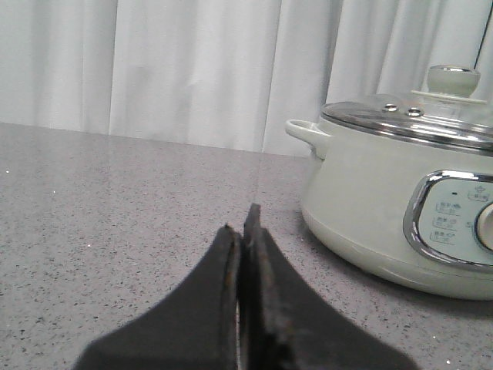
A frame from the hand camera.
- How much distance separates the camera from the pot at (x=385, y=193)?
- 30.7 cm.
- How much distance separates the camera from the pale knob at (x=454, y=79)?
- 35.9 cm.
- How much distance separates the camera from the steel-rimmed lid at (x=416, y=119)?
- 30.8 cm.
- For my lab report, what is the width of the pale knob at (x=454, y=79)?
- My estimate is 2.7 cm.
